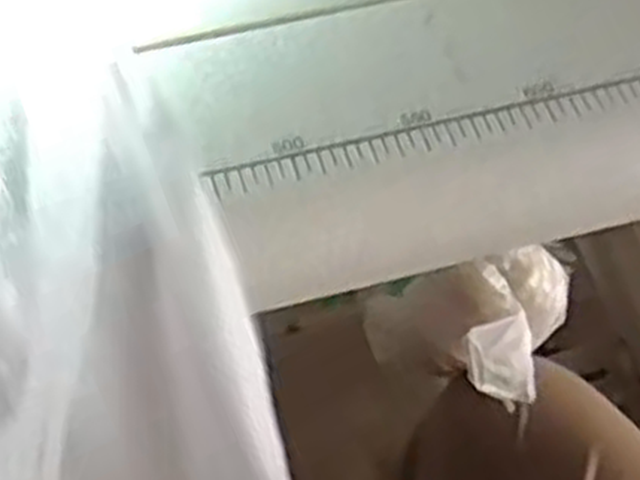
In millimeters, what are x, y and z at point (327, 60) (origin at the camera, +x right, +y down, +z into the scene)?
(3, -71, 394)

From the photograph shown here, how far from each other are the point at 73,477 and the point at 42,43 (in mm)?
169

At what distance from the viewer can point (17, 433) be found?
32.5cm

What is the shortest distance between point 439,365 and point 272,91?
0.260 m

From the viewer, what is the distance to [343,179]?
14.51 inches

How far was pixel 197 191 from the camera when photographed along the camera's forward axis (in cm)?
35.7

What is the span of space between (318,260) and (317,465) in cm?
63.2

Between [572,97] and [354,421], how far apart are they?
617 millimetres

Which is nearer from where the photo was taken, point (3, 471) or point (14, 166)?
point (3, 471)

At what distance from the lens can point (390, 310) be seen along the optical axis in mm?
597

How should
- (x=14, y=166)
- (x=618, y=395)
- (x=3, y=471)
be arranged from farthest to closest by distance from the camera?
(x=618, y=395), (x=14, y=166), (x=3, y=471)

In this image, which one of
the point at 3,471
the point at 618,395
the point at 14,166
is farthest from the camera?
the point at 618,395

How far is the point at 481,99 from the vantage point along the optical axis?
1.271ft

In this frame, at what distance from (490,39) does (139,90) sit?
0.462 ft

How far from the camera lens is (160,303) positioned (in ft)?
1.129

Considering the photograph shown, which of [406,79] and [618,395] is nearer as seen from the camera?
[406,79]

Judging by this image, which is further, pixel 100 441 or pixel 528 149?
pixel 528 149

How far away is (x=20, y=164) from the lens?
13.95 inches

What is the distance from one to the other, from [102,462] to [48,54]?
0.520 feet

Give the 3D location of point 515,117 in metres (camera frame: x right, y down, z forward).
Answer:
(0.074, -0.047, 0.383)

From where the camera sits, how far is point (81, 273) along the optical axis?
0.342 metres

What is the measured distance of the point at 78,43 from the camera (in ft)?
1.266

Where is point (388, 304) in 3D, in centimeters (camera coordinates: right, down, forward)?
(4.0, 3.8, 59.6)
